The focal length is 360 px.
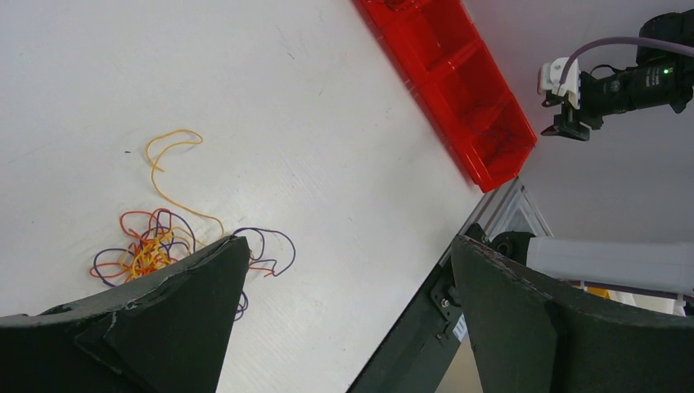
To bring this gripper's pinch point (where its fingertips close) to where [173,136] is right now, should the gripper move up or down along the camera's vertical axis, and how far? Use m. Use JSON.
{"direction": "up", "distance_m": 0.094}

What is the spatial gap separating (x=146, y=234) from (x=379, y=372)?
1.194 feet

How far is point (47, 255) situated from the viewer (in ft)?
1.091

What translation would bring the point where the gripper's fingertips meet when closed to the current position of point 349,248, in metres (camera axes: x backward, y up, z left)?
(-0.376, -0.052, 0.001)

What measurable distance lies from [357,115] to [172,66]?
27.4 centimetres

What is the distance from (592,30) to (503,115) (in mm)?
211

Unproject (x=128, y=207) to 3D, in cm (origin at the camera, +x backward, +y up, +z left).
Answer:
(-37.6, -0.7, 23.9)

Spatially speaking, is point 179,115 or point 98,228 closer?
point 98,228

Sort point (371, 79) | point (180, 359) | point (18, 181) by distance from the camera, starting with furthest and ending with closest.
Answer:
point (371, 79) > point (18, 181) > point (180, 359)

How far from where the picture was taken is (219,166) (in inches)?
17.28

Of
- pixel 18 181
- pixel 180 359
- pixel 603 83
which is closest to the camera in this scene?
pixel 180 359

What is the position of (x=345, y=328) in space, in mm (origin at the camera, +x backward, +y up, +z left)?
(-498, -179, 9)

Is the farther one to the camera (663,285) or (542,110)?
(542,110)

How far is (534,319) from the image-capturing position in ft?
0.266

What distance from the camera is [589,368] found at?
63 millimetres

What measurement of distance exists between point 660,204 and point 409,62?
0.557 m

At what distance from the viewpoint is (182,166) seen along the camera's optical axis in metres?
0.414

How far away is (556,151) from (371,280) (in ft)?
1.652

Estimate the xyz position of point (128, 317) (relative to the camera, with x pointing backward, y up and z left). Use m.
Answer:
(-0.071, -0.024, 0.045)

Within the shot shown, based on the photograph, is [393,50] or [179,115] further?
[393,50]

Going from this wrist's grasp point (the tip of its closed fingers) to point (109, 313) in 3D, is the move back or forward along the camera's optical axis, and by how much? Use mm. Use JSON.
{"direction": "back", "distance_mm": 82}

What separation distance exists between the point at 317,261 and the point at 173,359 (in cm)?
40.4

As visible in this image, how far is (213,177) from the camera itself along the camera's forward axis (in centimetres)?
43.2

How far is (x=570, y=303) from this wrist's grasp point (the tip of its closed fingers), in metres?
0.088

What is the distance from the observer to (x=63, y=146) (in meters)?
0.354

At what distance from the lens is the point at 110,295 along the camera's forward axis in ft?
0.273

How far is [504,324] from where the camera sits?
9.8 centimetres
